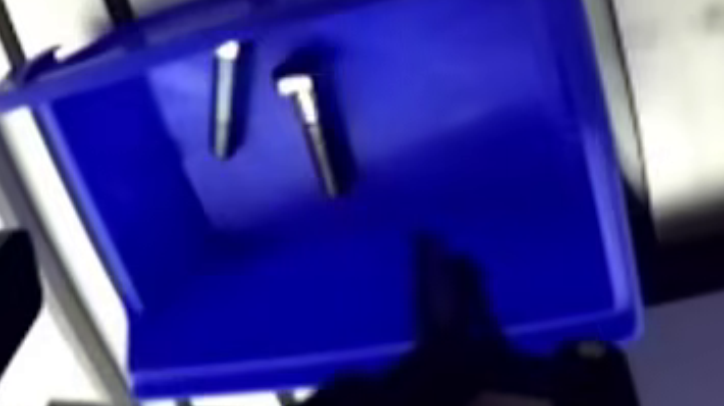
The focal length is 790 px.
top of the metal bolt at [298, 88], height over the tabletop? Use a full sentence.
The top of the metal bolt at [298, 88] is 0.8 inches above the tabletop.
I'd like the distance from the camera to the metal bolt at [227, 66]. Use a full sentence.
In camera coordinates, the metal bolt at [227, 66] has a depth of 9.5 inches.
